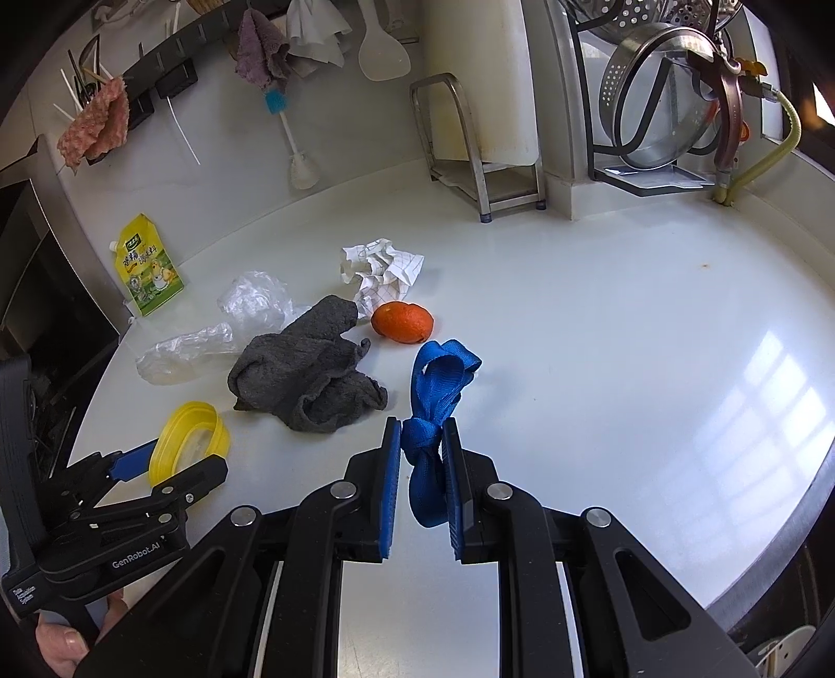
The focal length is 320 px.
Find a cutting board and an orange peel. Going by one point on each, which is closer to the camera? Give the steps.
Cutting board: pixel (503, 96), depth ~ 18.2 cm
Orange peel: pixel (403, 322), depth ~ 20.7 cm
Comparison: 18.2 < 20.7
Closer to the camera: cutting board
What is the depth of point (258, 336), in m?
0.182
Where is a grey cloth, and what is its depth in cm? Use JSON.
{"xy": [308, 365], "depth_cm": 18.7}
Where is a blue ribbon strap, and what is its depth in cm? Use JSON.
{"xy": [436, 389], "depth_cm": 12.2}
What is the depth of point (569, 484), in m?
0.130
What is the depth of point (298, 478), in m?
0.167
